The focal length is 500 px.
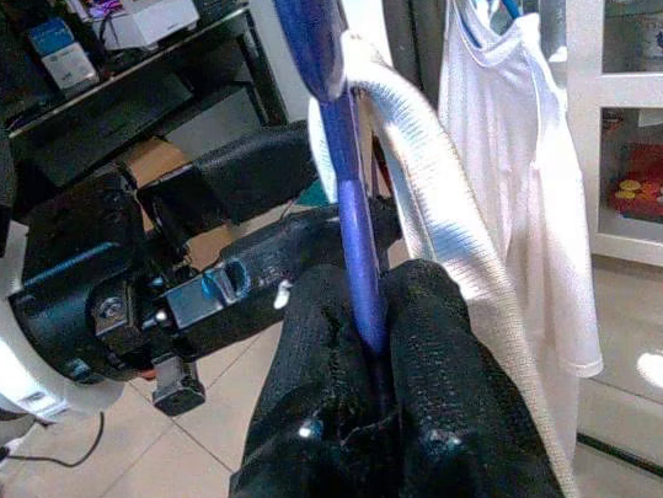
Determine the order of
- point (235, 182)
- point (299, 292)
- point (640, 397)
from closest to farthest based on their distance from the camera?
1. point (299, 292)
2. point (235, 182)
3. point (640, 397)

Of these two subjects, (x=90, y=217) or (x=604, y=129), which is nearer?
(x=90, y=217)

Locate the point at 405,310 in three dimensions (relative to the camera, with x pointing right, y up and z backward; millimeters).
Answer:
(11, -9, -75)

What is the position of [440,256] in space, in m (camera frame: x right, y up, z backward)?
(0.023, -0.002, -0.105)

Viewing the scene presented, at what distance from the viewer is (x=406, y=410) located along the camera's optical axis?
60 mm

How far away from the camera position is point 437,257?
10.6 cm

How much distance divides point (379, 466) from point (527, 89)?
1.289 feet

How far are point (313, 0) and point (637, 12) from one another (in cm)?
102.7

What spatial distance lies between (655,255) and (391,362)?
1.146m

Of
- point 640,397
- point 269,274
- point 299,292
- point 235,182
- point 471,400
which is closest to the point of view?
point 471,400

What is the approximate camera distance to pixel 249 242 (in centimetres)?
13.7

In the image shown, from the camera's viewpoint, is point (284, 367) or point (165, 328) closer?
point (284, 367)

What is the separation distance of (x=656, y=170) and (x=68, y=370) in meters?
1.228

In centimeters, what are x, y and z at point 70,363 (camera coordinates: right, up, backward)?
(-7.8, -3.4, -15.0)

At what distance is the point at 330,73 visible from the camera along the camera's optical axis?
6.7 cm

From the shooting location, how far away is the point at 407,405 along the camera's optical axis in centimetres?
6.1

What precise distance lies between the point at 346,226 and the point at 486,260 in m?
0.041

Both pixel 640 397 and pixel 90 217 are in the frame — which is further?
pixel 640 397

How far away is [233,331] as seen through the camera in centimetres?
14.0

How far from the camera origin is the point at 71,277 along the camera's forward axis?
0.140m

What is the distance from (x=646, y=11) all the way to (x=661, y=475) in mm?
789

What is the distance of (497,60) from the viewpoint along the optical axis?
0.412 m

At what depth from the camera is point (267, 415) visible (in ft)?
0.205
